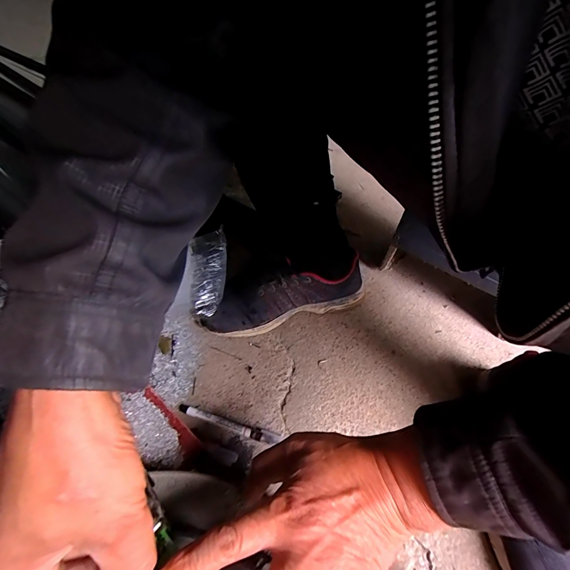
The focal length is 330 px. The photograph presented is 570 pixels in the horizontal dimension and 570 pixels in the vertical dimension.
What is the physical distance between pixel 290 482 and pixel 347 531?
4.8 cm

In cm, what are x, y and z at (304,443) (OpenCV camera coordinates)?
(1.6, 13.1, 27.3)

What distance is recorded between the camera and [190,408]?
0.424 m

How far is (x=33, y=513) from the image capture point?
154 mm

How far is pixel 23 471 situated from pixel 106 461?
0.114ft

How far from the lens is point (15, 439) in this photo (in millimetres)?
158

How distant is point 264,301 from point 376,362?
0.663 ft

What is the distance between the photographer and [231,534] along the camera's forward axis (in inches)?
8.49

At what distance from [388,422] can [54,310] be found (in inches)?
16.77

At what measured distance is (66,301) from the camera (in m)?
0.160

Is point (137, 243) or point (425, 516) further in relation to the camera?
point (425, 516)

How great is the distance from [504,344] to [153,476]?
569mm

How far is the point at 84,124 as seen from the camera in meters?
0.178

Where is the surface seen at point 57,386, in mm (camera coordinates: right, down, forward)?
(-106, 47, 154)

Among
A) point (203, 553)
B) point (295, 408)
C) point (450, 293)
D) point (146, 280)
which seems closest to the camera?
point (146, 280)

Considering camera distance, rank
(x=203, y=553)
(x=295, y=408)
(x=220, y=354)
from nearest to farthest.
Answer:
(x=203, y=553), (x=295, y=408), (x=220, y=354)

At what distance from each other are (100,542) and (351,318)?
1.542ft

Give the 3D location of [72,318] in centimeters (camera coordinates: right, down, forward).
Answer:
(-10.3, 1.6, 16.0)

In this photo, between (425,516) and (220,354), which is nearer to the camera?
(425,516)

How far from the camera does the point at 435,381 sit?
505 mm

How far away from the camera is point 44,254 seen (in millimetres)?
163

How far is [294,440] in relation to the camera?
28.1cm

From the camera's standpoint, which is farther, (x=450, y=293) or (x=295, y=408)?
(x=450, y=293)
